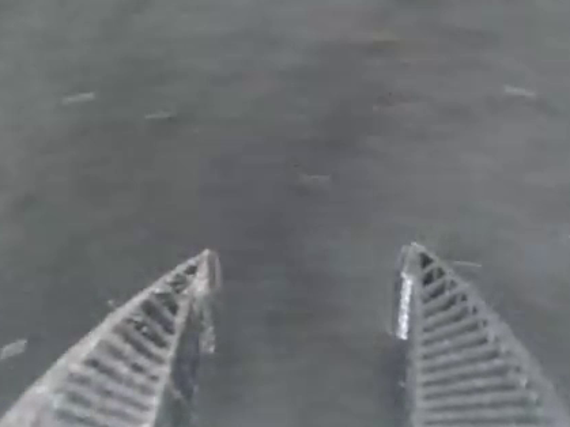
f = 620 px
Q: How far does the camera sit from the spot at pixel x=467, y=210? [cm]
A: 14.4 centimeters.
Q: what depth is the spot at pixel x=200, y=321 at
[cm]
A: 11.7 centimeters.
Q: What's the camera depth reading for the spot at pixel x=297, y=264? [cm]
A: 14.4 centimeters.
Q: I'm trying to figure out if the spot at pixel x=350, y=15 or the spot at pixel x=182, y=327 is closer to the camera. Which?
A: The spot at pixel x=182, y=327.
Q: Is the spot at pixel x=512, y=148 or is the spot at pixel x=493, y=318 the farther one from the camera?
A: The spot at pixel x=512, y=148.
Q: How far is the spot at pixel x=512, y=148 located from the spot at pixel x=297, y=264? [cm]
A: 5.7 centimeters.
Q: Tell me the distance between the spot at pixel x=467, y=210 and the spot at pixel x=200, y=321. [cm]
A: 6.7 centimeters.
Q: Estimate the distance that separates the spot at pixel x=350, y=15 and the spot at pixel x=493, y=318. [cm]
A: 7.7 centimeters.
